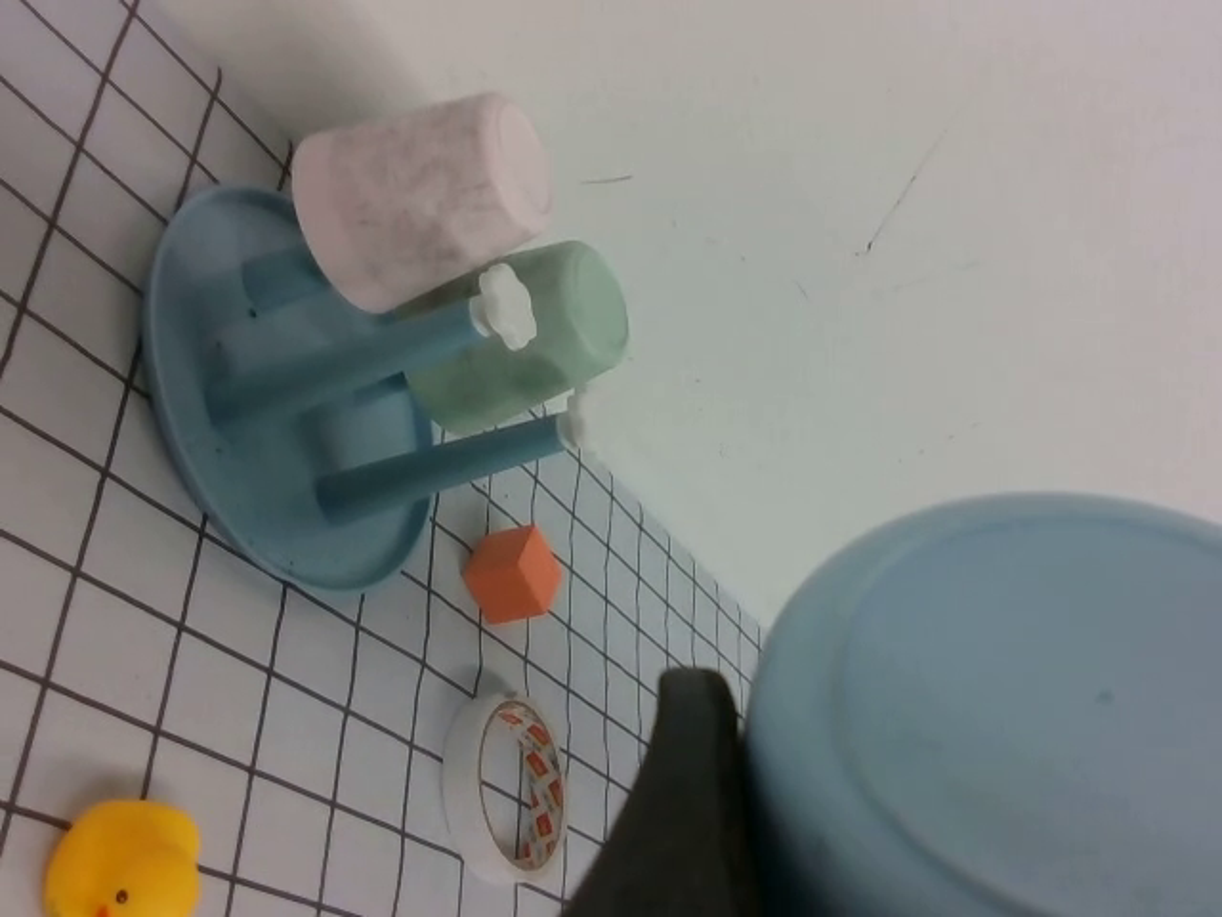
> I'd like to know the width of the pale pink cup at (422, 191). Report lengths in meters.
Best guess: 0.067 meters.
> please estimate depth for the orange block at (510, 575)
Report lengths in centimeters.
Estimated at 61.8 centimeters.
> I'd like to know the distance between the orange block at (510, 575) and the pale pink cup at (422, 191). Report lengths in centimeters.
23.2 centimeters or so.
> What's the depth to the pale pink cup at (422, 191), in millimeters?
Somewhere near 456 millimeters.
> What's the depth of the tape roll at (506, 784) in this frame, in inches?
Depth: 24.1 inches.
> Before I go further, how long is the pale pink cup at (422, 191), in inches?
I'd guess 4.1 inches.
